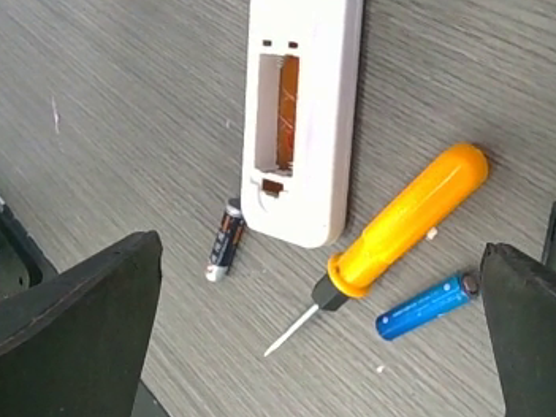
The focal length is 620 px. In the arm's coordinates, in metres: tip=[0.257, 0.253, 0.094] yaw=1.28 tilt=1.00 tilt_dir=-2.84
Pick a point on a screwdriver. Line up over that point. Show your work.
Screwdriver: pixel (460, 168)
Spot straight below the gripper: (475, 212)
Offset right in the image ≈ 0.001 m
Offset up in the image ≈ 0.015 m
Image right, in the arm's axes = (cos(yaw), sin(yaw)) = (cos(1.28), sin(1.28)) = (0.287, 0.958)
Image up, in the arm's axes = (-sin(yaw), cos(yaw)) = (-0.958, 0.287)
Move = offset right × image right + offset up × image up = 0.001 × (0.287, 0.958) + 0.015 × (-0.958, 0.287) = (-0.014, 0.005) m
New position = tip + move = (0.257, 0.253) + (-0.014, 0.005) = (0.243, 0.258) m
Length of the move = √((-0.014)² + 0.005²) = 0.015 m
Lined up already (within 0.02 m)? 0.015 < 0.02, so yes
